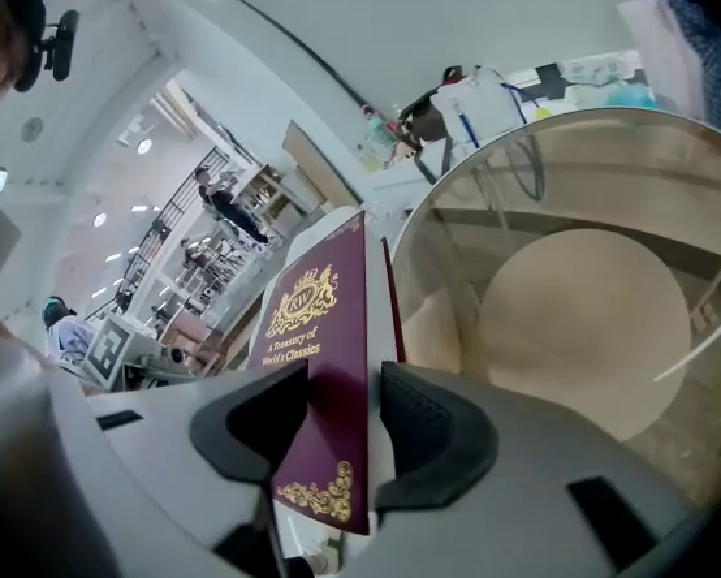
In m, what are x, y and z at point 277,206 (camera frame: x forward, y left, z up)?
(2.382, 1.124, 1.116)

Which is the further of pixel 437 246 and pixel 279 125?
pixel 279 125

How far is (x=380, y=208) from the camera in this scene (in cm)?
81.5

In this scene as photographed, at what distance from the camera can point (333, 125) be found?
2.865 ft

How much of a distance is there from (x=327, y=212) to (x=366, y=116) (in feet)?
4.44

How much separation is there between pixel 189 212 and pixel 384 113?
7.48 m

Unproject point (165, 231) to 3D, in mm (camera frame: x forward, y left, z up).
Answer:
(4827, 6791, 1856)

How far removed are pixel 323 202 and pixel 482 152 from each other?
2067 millimetres

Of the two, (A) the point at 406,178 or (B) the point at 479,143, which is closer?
(B) the point at 479,143

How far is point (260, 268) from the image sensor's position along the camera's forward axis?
2.25 m

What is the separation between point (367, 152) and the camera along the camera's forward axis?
3.066ft

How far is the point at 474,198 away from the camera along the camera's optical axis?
370mm

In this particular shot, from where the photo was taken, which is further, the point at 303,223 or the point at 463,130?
the point at 303,223

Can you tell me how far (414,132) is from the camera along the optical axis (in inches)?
27.53

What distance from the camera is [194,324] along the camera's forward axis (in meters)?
1.79

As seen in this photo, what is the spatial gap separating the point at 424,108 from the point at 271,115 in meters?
1.27

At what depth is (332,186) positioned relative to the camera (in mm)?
1562
